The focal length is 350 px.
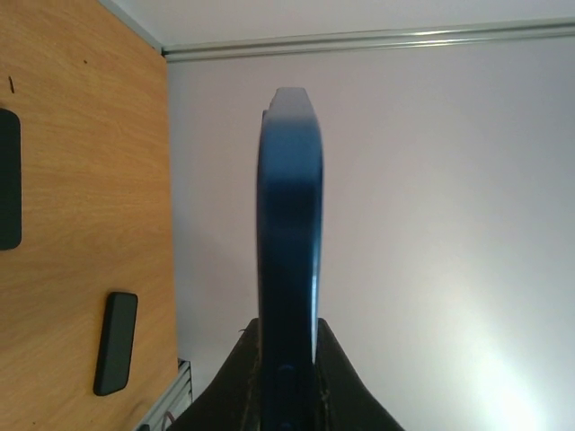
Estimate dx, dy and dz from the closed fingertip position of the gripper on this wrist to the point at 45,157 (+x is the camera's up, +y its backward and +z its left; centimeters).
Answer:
(10.1, -32.7, 29.1)

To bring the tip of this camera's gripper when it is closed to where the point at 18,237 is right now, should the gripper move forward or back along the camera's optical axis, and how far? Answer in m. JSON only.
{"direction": "forward", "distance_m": 0.282}

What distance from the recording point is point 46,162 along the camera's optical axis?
424 mm

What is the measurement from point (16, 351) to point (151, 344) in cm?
30.9

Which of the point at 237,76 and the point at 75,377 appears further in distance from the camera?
the point at 237,76

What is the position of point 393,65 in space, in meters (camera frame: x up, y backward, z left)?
(0.312, -0.743, -0.230)

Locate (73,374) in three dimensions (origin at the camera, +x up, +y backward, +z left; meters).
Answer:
(-0.216, -0.464, 0.281)

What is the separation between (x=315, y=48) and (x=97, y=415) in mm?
769

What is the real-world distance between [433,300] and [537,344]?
0.239 meters

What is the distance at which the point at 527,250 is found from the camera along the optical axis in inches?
29.23

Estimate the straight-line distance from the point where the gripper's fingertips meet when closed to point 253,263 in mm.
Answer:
724

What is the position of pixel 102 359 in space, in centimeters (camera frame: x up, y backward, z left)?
(-21.7, -51.5, 26.8)

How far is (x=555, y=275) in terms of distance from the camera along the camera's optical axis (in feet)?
2.429

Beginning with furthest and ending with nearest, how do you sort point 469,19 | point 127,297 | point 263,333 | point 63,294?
point 469,19 > point 127,297 > point 63,294 > point 263,333

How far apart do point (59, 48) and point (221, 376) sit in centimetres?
53.2

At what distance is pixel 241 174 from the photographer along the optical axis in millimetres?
796

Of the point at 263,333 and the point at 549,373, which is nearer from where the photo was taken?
the point at 263,333

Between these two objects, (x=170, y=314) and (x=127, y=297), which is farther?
(x=170, y=314)

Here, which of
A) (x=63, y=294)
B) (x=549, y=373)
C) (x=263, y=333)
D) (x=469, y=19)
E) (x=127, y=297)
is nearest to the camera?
(x=263, y=333)

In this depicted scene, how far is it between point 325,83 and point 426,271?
18.31 inches

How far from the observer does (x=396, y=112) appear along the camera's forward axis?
750 millimetres

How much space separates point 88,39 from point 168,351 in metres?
0.598

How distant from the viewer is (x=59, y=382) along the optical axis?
1.444ft

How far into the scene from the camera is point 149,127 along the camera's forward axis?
2.228 ft

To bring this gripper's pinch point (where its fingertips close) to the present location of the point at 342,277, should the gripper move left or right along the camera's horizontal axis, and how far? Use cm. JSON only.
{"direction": "right", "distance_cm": 13.0}

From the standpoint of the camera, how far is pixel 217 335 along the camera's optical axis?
0.834m

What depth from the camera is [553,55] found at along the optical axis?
70.5 cm
